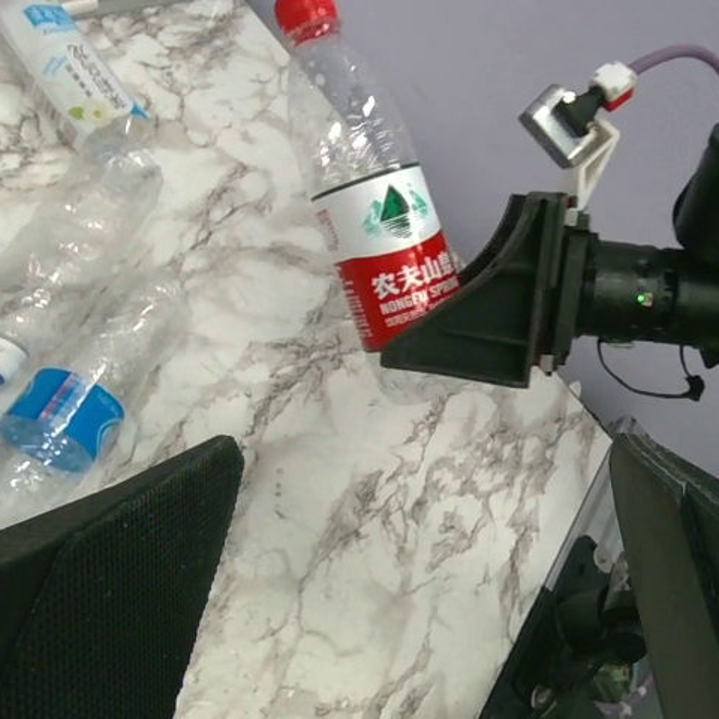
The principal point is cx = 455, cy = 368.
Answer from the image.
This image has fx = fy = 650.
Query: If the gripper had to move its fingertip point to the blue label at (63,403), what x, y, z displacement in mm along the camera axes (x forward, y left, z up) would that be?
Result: (251, 236, -4)
